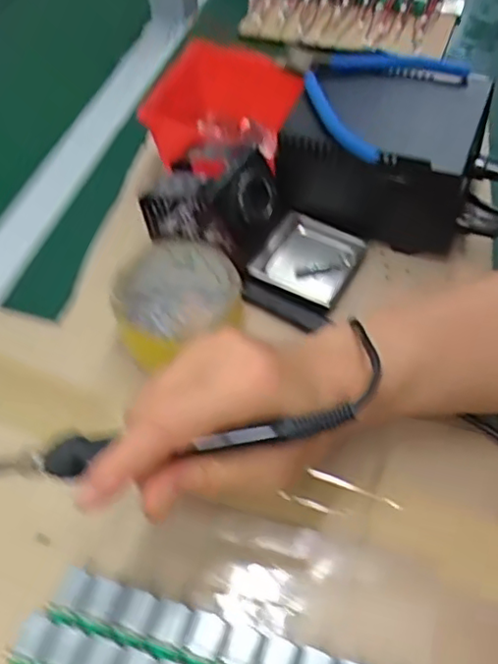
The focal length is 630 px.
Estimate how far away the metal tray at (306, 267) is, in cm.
48.5
